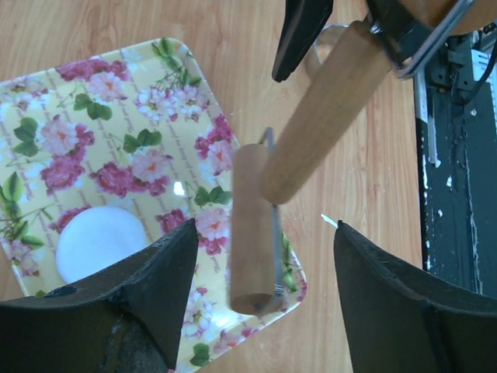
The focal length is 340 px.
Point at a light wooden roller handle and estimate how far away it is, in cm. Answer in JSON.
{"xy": [355, 69], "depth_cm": 10.8}
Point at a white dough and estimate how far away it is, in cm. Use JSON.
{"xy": [103, 235], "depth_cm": 27.8}
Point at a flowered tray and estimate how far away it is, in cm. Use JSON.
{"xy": [99, 132], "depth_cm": 31.3}
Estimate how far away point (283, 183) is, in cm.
15.7
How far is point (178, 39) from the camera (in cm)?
35.8
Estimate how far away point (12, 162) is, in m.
0.289
